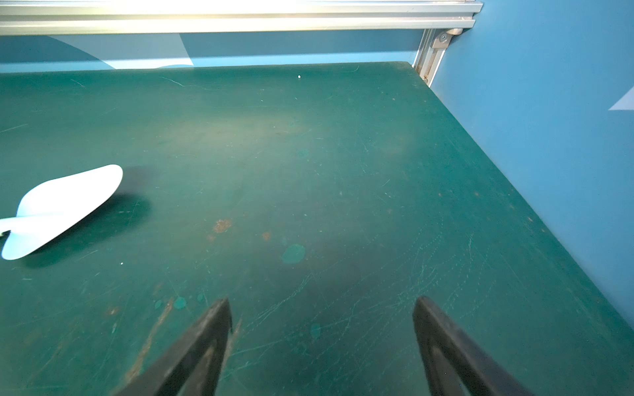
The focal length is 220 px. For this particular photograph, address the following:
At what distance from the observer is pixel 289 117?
0.29 metres

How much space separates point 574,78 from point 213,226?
35.2cm

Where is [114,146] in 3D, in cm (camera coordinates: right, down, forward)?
(-23.1, -3.6, 24.9)

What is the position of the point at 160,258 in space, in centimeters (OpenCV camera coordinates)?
(-12.5, 5.8, 17.5)

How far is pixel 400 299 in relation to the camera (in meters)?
0.16

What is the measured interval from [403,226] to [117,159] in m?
0.30

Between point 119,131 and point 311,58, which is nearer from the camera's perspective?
point 119,131

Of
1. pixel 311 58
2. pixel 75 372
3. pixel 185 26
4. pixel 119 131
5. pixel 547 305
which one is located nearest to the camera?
pixel 75 372

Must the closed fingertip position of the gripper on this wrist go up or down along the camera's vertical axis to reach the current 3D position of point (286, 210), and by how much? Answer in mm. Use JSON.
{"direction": "up", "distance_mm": 25}

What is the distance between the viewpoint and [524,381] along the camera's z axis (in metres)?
0.14

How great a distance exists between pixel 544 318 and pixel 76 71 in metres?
0.63

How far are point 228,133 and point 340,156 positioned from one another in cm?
13.9

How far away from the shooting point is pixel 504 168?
0.26m

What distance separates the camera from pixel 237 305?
0.16 meters

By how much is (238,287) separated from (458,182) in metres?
0.23

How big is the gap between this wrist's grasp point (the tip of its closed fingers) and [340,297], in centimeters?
7.6

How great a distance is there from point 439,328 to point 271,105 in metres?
0.29

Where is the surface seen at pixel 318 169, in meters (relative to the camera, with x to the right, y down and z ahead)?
(0.000, -0.011, 0.240)

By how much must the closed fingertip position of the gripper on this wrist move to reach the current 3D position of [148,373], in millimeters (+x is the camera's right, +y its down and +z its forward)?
(-44, -3, -36)

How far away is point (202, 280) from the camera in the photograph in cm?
16.6

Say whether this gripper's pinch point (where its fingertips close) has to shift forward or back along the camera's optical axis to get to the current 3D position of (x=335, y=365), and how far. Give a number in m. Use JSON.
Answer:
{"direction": "forward", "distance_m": 0.044}

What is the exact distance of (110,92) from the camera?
31.7 centimetres

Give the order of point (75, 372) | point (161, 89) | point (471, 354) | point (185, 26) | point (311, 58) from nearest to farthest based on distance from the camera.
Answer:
1. point (471, 354)
2. point (75, 372)
3. point (185, 26)
4. point (161, 89)
5. point (311, 58)

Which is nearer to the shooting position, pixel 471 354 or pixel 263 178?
pixel 471 354

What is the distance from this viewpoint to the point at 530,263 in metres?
0.18

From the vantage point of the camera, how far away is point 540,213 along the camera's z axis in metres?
0.23

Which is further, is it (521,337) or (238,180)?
(238,180)
